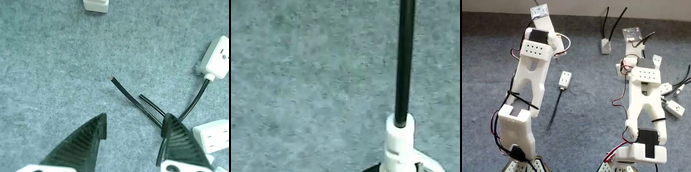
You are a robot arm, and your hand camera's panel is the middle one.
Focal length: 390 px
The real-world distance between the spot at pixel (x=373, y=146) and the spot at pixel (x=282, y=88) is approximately 60 millimeters.
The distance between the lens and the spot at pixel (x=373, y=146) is 227 millimeters.
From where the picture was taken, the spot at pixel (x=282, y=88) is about 225 millimeters away.
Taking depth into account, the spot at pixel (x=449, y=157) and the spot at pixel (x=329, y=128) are 74 millimeters apart.
